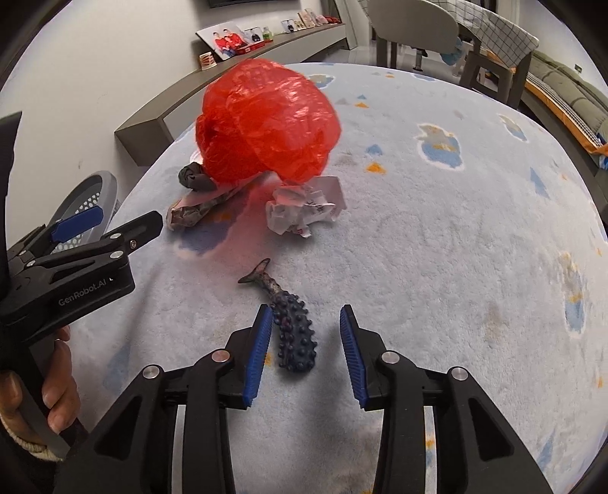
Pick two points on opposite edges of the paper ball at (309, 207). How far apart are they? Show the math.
Real size ≈ 5.3 cm
Edge pixels: (266, 219), (343, 199)
Apparent size = √((343 - 266)² + (219 - 199)²) = 80 px
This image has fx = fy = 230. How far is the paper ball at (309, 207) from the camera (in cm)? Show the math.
Distance = focal length · real size / apparent size = 230 · 5.3 / 80 = 15.2 cm
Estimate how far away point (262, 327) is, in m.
0.098
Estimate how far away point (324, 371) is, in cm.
11.9
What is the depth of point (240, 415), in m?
0.110
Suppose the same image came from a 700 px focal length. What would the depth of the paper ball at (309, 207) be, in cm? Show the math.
Distance = focal length · real size / apparent size = 700 · 5.3 / 80 = 46.4 cm
